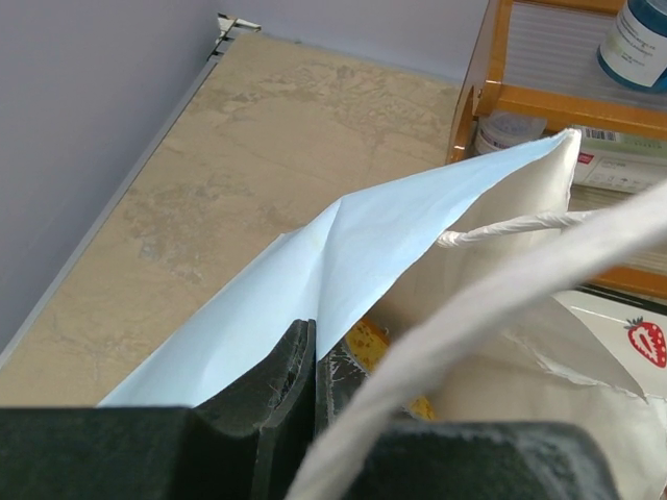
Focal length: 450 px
Order pixel (11, 319) and pixel (152, 444) by distance to the camera: which is closest? Answer in JSON. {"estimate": "pixel (152, 444)"}
how far between pixel (239, 110) and pixel (289, 100)
Give it in millimeters. Answer in JSON. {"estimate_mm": 58}
In this picture, how far from the camera is pixel (239, 110) (millimeters)? Answer in JSON. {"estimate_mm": 513}
How much distance separates the camera from pixel (289, 100) (millimeters)? Answer in JSON. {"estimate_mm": 520}
Could you estimate how far pixel (317, 39) is from the camera (millimeters)? Answer in JSON. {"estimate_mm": 568}
Give the depth of pixel (136, 109) relative to the camera. Give it in millimeters. Answer in JSON. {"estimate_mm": 501}
